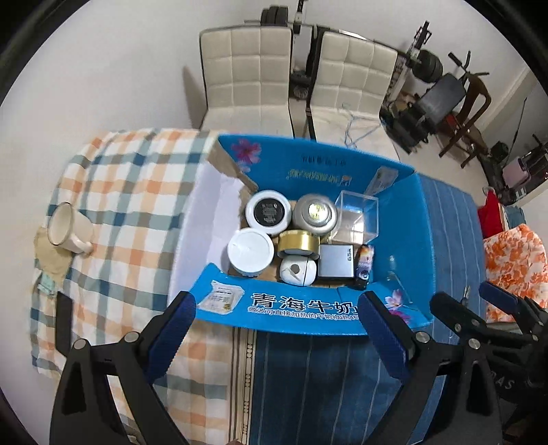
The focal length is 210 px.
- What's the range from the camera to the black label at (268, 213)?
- 33.3 cm.
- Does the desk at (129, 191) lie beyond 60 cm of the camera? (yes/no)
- No.
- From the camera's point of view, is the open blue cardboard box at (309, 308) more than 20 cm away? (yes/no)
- Yes.
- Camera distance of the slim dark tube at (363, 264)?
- 31.9 cm.
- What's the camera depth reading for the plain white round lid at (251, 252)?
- 30.0 cm.
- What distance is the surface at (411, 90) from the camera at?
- 146.6 cm.
